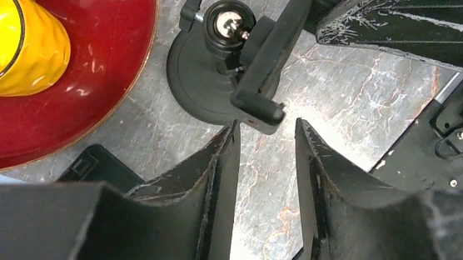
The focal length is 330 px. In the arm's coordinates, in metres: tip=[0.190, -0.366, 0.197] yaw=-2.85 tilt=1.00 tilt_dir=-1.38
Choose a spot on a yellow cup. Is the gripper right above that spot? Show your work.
Yellow cup: at (34, 38)
Spot straight below the gripper: (267, 128)
Error right in the image ≈ -0.156 m
Error up in the image ≈ 0.065 m
Image right, in the arm's axes = (cos(yaw), sin(yaw)) = (cos(-2.85), sin(-2.85)) = (-0.958, -0.287)
Image up, in the arm's axes = (-sin(yaw), cos(yaw)) = (0.287, -0.958)
Move = error right * image right + error up * image up = -0.156 * (-0.958, -0.287) + 0.065 * (0.287, -0.958) = (0.168, -0.017) m
New position = tip + move = (0.190, -0.366) + (0.168, -0.017) = (0.358, -0.383) m
Length of the move = sqrt(0.168^2 + (-0.017)^2) = 0.169 m
Lined up (within 0.02 m)? 0.169 >= 0.02, so no
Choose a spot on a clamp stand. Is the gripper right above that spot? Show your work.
Clamp stand: at (219, 82)
Spot straight below the gripper: (267, 128)
Error right in the image ≈ -0.022 m
Error up in the image ≈ 0.043 m
Image right, in the arm's axes = (cos(yaw), sin(yaw)) = (cos(-2.85), sin(-2.85)) = (-0.958, -0.287)
Image up, in the arm's axes = (-sin(yaw), cos(yaw)) = (0.287, -0.958)
Move = error right * image right + error up * image up = -0.022 * (-0.958, -0.287) + 0.043 * (0.287, -0.958) = (0.033, -0.035) m
New position = tip + move = (0.190, -0.366) + (0.033, -0.035) = (0.223, -0.401) m
Length of the move = sqrt(0.033^2 + (-0.035)^2) = 0.048 m
Lined up (within 0.02 m)? 0.048 >= 0.02, so no
